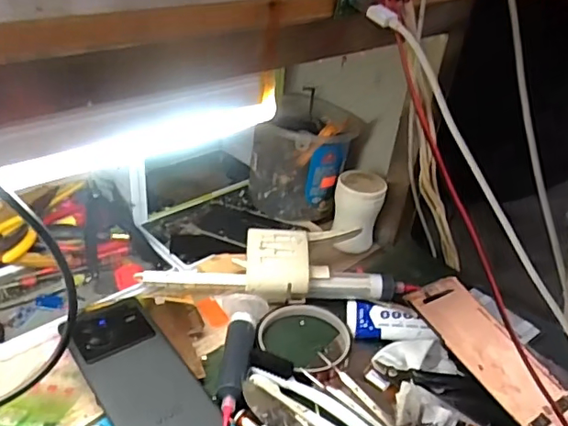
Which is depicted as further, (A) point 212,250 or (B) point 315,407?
(A) point 212,250

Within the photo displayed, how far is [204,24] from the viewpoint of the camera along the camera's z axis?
0.314 metres

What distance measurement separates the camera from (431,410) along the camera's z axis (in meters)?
0.425

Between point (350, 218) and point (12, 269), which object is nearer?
point (12, 269)

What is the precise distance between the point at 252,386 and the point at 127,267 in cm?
20.6

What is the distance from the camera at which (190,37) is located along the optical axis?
1.027 feet

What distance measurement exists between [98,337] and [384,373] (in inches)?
9.67

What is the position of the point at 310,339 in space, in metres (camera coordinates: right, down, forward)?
(0.025, 0.118, 0.504)

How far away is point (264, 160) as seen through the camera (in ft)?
2.024

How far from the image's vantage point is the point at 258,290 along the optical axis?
50.7cm

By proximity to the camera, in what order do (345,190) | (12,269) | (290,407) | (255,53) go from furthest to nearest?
(345,190) → (12,269) → (290,407) → (255,53)

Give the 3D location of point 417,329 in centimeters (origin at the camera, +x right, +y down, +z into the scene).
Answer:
(12.3, 10.7, 49.7)

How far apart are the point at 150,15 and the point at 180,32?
2.2 cm

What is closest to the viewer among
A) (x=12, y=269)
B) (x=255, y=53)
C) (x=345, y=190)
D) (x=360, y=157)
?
(x=255, y=53)

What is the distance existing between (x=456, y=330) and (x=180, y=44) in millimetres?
345

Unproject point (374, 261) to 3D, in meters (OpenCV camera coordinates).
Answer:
(0.103, 0.055, 0.611)

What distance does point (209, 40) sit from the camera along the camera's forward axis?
32.2 centimetres

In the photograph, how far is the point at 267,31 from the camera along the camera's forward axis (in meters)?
0.346

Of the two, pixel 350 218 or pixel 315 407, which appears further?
pixel 350 218

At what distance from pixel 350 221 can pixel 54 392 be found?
1.097 ft

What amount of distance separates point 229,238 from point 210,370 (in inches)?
6.97

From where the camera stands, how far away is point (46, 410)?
0.401m

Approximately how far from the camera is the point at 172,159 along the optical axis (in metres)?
0.709
